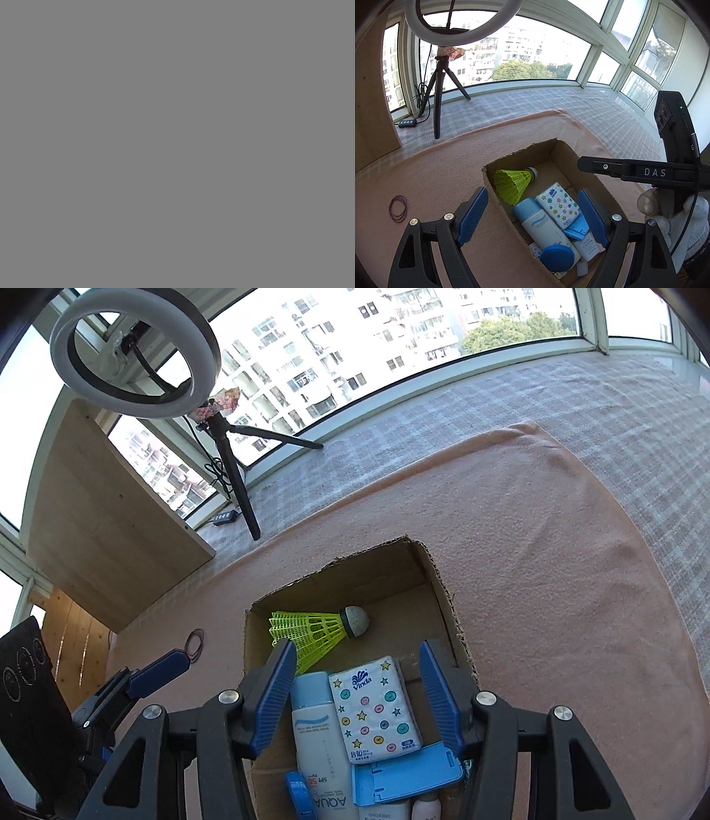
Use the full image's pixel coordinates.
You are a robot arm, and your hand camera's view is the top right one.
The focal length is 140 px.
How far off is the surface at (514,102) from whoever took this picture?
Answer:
44.2 centimeters.
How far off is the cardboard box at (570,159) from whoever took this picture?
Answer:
27.5 centimeters.
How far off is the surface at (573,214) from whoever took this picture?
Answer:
20.4 centimeters.
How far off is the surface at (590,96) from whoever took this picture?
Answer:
70.5 centimeters.
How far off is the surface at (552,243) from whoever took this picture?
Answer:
16.5 centimeters.
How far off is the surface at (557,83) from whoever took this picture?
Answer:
64.4 centimeters.
